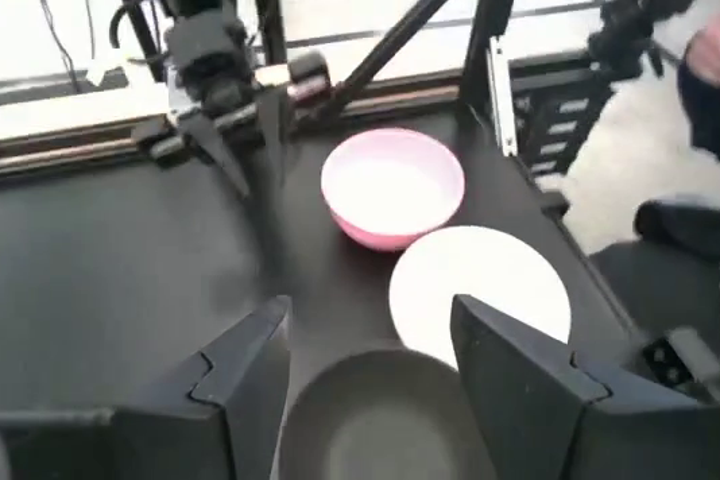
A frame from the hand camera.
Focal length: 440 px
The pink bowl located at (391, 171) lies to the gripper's right.
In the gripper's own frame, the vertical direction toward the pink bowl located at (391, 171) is down.
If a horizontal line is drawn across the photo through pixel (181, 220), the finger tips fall below it.
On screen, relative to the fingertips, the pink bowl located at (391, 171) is higher.
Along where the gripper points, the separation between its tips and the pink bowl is 426 millimeters.
